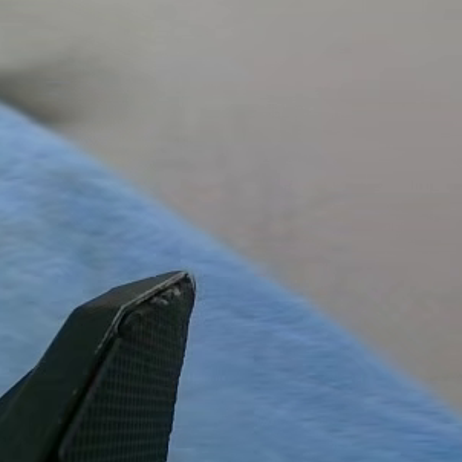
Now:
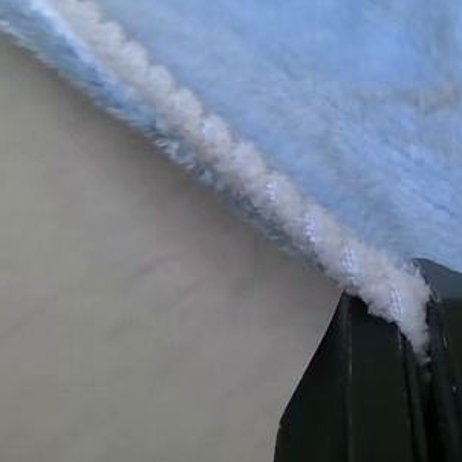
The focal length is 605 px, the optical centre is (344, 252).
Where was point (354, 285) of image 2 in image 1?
moved
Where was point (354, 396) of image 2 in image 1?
on the gripper
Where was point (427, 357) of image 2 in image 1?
on the gripper
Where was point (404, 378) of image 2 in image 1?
on the gripper
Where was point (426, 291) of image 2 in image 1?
moved
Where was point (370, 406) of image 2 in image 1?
on the gripper
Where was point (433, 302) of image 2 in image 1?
on the gripper
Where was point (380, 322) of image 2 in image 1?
on the gripper
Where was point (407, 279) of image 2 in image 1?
moved
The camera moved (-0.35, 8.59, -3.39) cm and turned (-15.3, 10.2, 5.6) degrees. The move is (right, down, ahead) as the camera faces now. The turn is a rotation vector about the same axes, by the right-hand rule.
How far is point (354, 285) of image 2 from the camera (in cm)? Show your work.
Match in image 1: it moved, so can't triangulate
Estimated depth ≈ 7.8 cm
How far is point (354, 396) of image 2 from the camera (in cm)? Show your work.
Match in image 1: it moves with the camera, so can't triangulate
Estimated depth ≈ 6.4 cm
